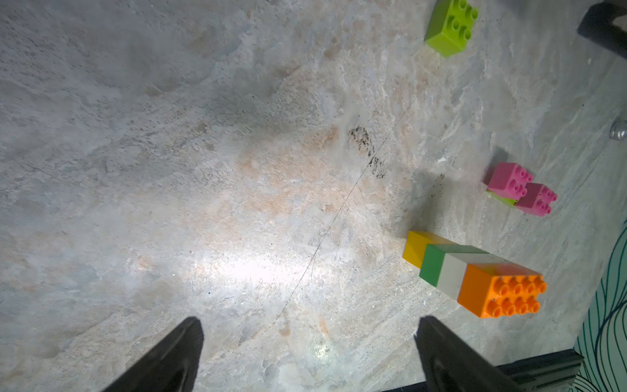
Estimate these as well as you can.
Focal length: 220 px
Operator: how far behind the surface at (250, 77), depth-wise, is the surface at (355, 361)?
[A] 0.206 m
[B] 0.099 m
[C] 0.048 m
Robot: B
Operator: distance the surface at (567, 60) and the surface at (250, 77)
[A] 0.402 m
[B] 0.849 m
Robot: A
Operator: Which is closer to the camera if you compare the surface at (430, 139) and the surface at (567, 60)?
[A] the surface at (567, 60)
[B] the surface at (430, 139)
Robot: B
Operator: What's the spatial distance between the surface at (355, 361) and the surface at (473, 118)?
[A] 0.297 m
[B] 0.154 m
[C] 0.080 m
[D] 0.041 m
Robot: A
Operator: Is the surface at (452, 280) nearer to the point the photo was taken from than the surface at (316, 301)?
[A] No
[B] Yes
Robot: B
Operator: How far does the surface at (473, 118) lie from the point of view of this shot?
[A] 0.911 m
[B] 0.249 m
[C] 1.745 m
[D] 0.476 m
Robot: B
